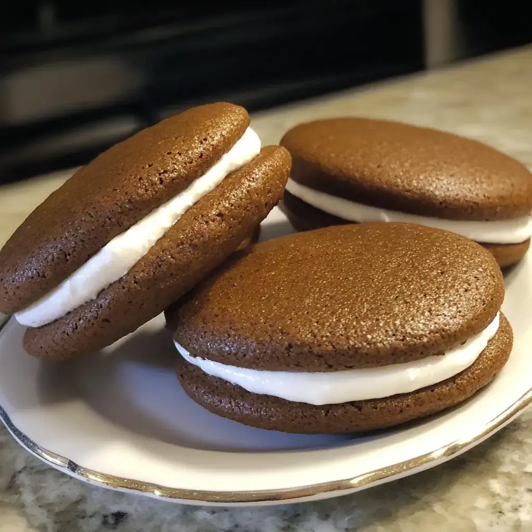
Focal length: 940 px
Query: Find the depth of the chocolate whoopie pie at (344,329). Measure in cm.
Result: The depth is 21 centimetres.
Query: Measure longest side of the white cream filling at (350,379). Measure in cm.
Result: 7 centimetres, roughly.
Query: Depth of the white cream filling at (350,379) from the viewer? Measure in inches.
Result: I'd estimate 8 inches.
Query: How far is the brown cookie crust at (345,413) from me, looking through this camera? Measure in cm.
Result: Around 22 centimetres.
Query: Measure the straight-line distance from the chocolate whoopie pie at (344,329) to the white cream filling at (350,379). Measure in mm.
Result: About 12 millimetres.
